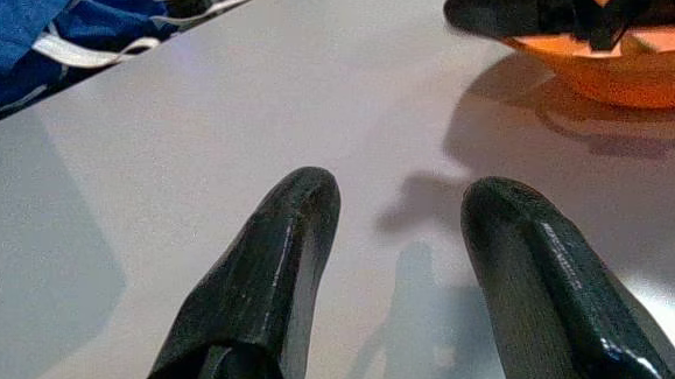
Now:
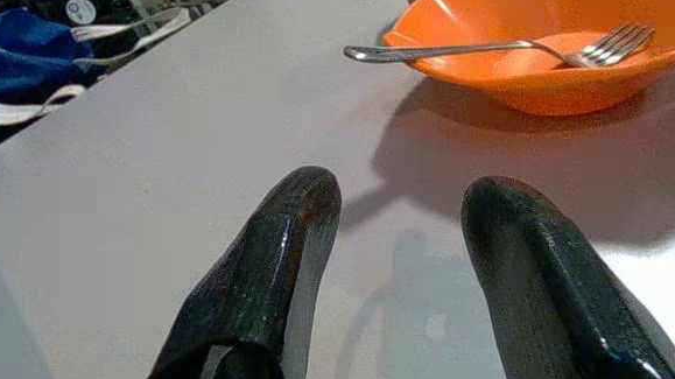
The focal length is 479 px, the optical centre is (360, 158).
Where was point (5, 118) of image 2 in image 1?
[84, 61]
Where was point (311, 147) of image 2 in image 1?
[375, 110]
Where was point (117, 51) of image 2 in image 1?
[189, 14]
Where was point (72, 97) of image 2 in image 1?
[146, 49]
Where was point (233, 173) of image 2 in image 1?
[298, 126]
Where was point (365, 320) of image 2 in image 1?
[418, 259]
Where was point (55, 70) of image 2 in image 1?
[132, 24]
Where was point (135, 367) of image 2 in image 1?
[199, 277]
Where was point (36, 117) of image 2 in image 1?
[112, 63]
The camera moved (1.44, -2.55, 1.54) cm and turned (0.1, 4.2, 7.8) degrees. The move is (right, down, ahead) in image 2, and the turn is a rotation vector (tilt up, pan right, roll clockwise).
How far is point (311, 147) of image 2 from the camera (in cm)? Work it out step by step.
Same point in image 1: (375, 110)
Lens distortion: small
With the camera's turn undone = (375, 110) rotated by (-0.1, -4.2, -7.8) degrees = (333, 112)
Parallax in y = 112 - 147 = -35 px
Pixels from centre = 112 - 158 = -46 px
Depth = (focal length * move down - pixels from centre * move ahead) / parallax = (479 * (-2.55) - (-46) * 1.54) / (-35) = (-1221.45 - (-70.84)) / (-35) = -1150.61 / (-35) = 32.9 cm
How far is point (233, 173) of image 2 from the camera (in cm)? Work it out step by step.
Same point in image 1: (298, 126)
Lens distortion: small
With the camera's turn undone = (298, 126) rotated by (-0.1, -4.2, -7.8) degrees = (258, 138)
Parallax in y = 138 - 173 = -35 px
Pixels from centre = 138 - 158 = -20 px
Depth = (focal length * move down - pixels from centre * move ahead) / parallax = (479 * (-2.55) - (-20) * 1.54) / (-35) = (-1221.45 - (-30.8)) / (-35) = -1190.65 / (-35) = 34.0 cm
